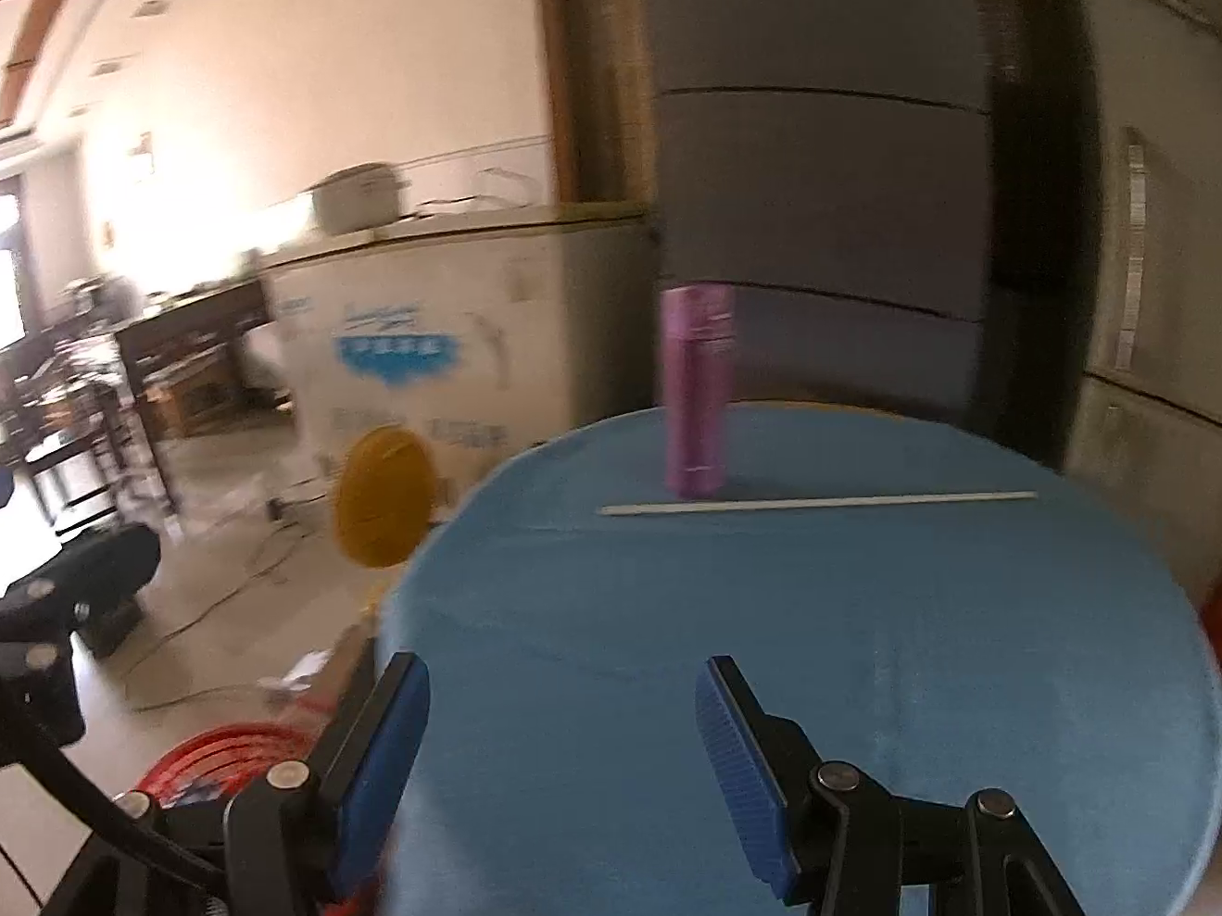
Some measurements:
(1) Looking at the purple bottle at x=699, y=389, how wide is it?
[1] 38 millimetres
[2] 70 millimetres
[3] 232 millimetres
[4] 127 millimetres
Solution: 2
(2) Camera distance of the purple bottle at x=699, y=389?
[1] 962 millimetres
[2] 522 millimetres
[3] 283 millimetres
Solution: 2
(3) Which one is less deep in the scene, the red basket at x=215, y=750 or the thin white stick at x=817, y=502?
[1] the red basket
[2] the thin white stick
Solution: 1
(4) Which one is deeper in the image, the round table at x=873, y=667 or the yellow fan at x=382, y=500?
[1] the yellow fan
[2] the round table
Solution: 1
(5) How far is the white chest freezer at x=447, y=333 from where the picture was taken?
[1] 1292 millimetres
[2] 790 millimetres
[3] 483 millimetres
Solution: 1
